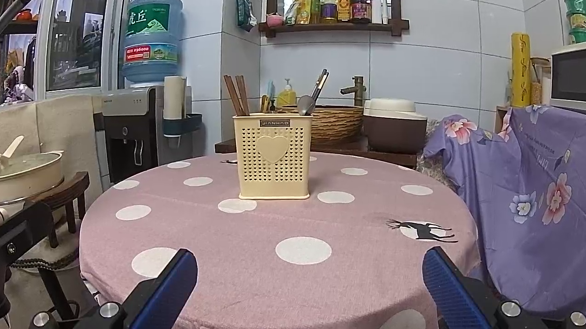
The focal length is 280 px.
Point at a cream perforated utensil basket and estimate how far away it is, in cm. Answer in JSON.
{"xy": [274, 144], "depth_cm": 50.0}
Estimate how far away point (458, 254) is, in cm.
32.9
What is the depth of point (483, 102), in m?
1.233
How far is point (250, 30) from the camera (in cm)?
131.7
